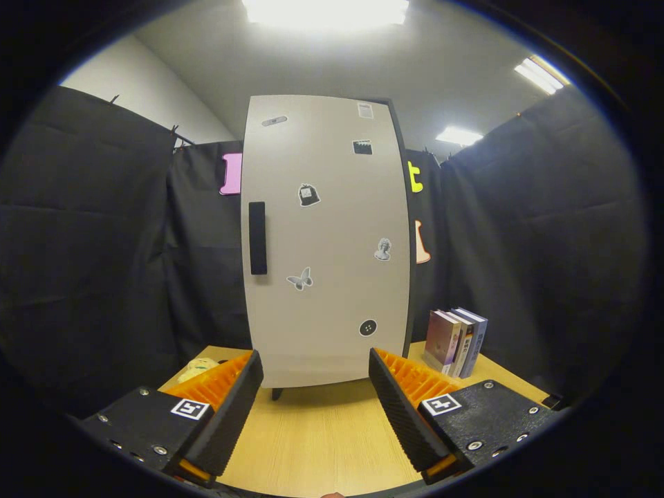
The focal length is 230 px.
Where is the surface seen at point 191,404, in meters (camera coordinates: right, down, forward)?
(-0.055, 0.071, 0.056)

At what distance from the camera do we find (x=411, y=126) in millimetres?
2277

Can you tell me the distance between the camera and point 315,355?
0.383m

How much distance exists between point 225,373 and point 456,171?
1.785 metres

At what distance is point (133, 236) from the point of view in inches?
29.29

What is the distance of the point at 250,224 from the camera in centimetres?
35.6

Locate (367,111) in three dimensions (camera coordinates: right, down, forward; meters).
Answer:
(0.086, -0.358, 0.421)

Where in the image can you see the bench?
(317,443)

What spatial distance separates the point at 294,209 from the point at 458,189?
1.450 m

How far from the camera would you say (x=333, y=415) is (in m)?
0.431

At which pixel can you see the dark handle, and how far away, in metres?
(257, 238), 0.357 metres

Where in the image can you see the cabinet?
[325, 242]

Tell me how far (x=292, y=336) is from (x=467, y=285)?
1.269 meters

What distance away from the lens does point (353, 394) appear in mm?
527

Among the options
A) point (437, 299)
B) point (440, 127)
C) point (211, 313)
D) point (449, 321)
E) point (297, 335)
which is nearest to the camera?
point (297, 335)

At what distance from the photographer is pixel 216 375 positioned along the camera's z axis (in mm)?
92

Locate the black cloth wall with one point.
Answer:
(532,242)

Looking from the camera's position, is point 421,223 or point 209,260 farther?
point 421,223

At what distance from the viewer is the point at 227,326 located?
0.966 metres

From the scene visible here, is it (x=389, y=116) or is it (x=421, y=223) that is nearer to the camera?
(x=389, y=116)

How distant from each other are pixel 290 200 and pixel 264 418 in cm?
59.7
